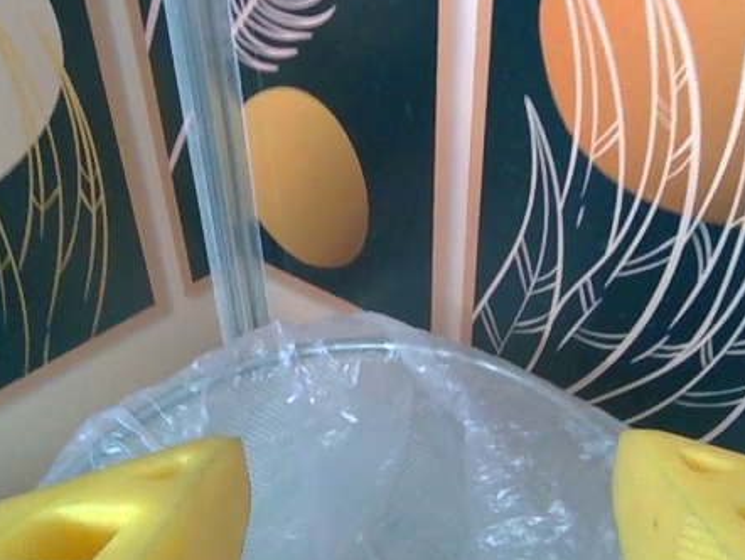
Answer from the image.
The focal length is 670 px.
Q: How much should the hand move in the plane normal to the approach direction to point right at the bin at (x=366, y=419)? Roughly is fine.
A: 3 centimetres left; 17 centimetres down
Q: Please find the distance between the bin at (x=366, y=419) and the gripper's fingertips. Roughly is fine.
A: 26 centimetres
